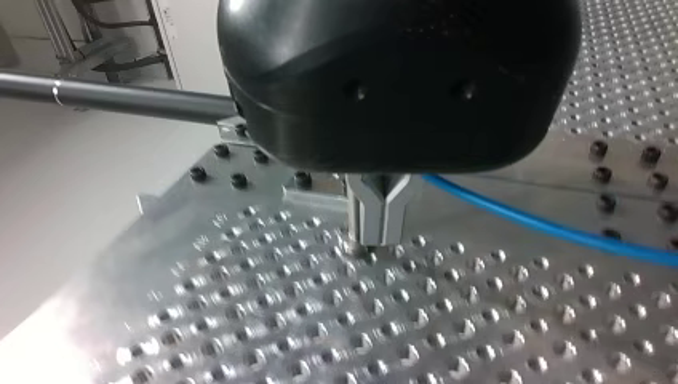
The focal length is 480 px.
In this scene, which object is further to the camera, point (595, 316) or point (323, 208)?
point (323, 208)

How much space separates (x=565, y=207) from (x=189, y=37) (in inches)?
67.09

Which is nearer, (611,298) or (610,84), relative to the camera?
(611,298)

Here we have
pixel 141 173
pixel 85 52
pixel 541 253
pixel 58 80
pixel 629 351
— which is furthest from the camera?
pixel 85 52

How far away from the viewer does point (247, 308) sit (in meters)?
0.226

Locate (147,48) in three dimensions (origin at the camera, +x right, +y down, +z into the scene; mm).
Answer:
(-833, -657, 2085)

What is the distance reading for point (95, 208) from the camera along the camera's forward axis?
58.24 inches

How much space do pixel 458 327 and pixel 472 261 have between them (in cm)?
4.3

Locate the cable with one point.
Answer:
(542, 229)

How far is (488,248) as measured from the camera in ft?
0.815

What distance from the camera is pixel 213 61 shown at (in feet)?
5.761

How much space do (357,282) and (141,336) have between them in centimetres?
10.0

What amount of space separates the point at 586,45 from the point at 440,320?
36.6 centimetres

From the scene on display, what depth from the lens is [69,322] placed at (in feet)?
0.740

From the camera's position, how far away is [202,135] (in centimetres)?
177.2

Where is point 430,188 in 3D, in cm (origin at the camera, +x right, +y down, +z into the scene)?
(5.3, -0.9, 29.4)

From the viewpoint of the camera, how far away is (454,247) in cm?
25.2

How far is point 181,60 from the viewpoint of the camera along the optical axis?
70.71 inches
